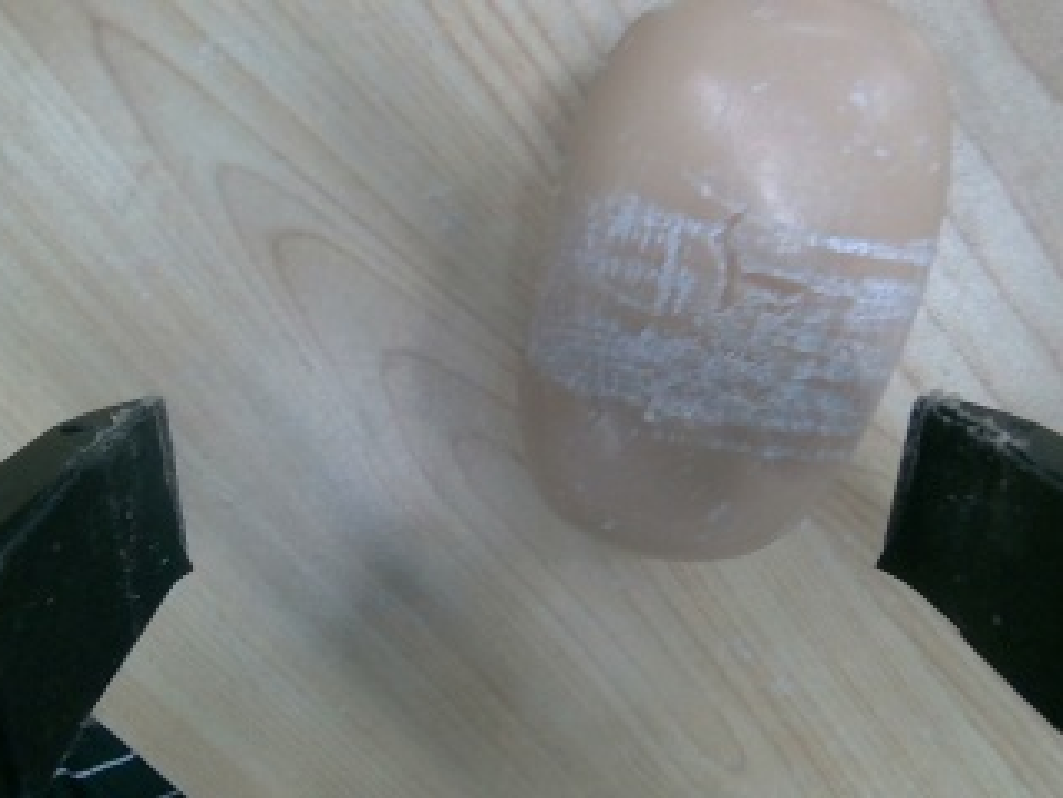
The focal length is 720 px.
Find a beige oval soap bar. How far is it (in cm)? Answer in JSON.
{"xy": [742, 257], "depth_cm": 10.0}
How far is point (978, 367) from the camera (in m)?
0.13
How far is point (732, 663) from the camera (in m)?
0.16
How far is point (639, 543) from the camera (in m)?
0.12
